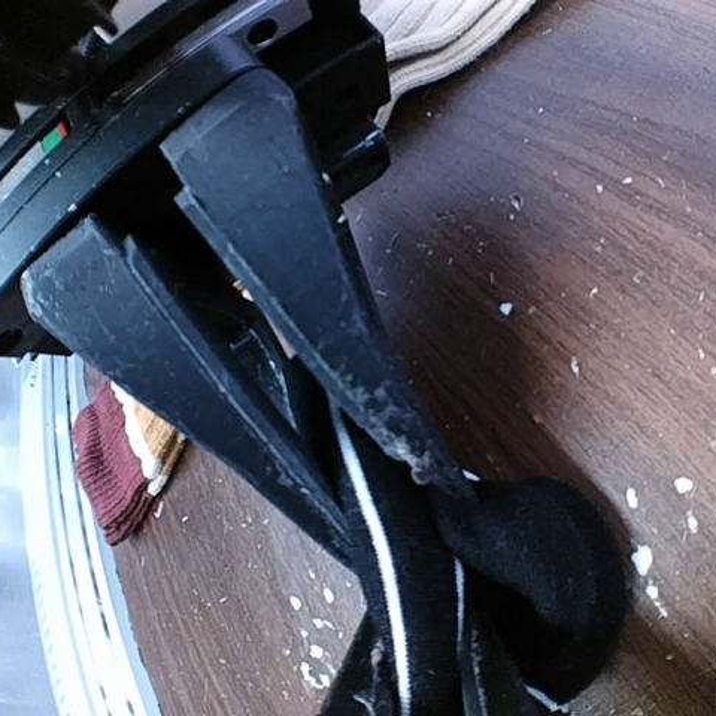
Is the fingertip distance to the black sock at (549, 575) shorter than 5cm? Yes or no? yes
